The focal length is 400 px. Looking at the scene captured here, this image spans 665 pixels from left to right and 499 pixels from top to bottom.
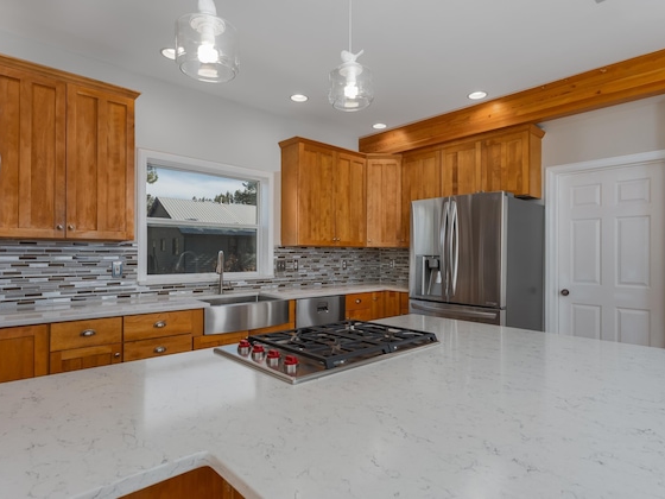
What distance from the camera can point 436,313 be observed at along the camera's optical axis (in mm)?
3646

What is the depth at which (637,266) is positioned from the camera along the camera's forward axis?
3.10 meters

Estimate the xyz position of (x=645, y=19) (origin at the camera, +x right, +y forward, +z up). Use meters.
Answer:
(1.84, 2.29, 1.35)

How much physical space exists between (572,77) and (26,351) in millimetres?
4088

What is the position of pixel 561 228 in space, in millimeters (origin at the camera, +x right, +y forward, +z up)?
(2062, 3543, 187)

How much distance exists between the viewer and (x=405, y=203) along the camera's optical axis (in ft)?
14.7

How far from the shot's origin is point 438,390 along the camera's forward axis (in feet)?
3.46

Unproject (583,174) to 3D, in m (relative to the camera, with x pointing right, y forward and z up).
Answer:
(2.18, 3.40, 0.65)

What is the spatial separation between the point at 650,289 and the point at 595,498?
3.21 m

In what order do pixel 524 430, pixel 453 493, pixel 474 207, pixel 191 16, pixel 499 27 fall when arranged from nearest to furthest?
pixel 453 493 → pixel 524 430 → pixel 191 16 → pixel 499 27 → pixel 474 207

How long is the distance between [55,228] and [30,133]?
22.4 inches

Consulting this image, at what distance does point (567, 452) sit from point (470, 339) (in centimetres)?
95

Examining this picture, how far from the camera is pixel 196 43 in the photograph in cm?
145

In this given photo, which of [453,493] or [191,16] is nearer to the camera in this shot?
[453,493]

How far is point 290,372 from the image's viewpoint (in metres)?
1.16

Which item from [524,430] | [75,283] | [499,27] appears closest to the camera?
[524,430]

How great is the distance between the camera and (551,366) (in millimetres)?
1258

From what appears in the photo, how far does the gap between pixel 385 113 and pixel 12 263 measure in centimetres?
320

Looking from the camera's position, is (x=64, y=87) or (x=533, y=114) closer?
(x=64, y=87)

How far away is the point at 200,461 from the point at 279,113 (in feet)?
12.1

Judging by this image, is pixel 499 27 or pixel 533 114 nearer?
pixel 499 27

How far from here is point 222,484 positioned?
934 millimetres

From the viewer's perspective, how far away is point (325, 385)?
110 cm
